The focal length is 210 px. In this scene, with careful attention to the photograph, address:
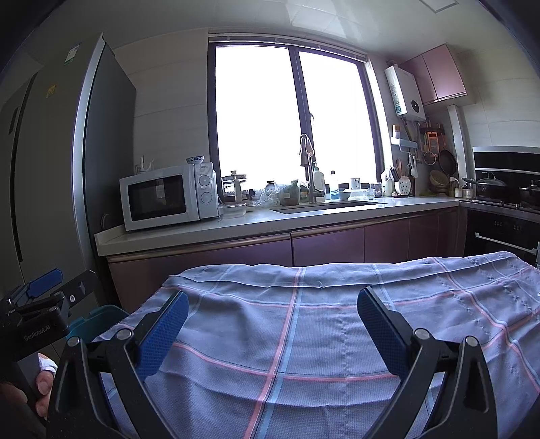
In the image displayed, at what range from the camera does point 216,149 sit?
1252 millimetres

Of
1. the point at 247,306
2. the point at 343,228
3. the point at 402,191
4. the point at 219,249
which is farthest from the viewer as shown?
the point at 402,191

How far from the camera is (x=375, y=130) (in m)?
1.535

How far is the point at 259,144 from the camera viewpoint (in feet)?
4.397

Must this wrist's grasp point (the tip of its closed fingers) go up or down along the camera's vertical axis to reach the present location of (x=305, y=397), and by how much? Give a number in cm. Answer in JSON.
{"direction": "down", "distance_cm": 12.4}

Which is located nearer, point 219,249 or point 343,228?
point 219,249

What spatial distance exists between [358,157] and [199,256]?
4.942 ft

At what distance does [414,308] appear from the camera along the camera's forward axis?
0.843 feet

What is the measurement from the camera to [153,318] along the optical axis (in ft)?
0.255

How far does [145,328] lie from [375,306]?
10.4 centimetres

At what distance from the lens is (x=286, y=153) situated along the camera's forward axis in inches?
54.88

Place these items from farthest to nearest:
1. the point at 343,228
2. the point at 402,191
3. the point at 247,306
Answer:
1. the point at 402,191
2. the point at 343,228
3. the point at 247,306

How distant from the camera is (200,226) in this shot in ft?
2.441

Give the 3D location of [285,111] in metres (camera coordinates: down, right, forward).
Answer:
(-0.906, 0.107, 1.339)

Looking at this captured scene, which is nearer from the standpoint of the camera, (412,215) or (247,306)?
(247,306)

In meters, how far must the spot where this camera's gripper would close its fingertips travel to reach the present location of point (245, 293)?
0.267

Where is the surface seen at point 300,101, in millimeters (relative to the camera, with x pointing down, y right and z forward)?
(-1005, 225, 1337)

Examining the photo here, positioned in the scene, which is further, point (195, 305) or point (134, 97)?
point (134, 97)

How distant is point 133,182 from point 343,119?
1.581 m

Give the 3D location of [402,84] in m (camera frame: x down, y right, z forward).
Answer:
(-1.364, 1.193, 1.228)

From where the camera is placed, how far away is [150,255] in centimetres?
63.7

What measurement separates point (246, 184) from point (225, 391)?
1.255m

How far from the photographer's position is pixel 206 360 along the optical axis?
211 millimetres

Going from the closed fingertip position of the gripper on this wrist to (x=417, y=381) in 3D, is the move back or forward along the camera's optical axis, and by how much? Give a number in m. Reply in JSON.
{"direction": "back", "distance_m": 0.091}

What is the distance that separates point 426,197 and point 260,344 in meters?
1.812

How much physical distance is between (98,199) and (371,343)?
3.226ft

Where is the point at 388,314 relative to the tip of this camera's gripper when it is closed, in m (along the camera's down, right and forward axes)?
(-0.001, 0.051, -0.053)
